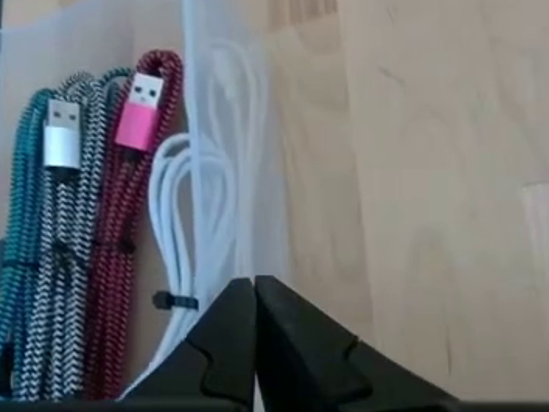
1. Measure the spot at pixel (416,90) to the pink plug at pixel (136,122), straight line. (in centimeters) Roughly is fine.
10
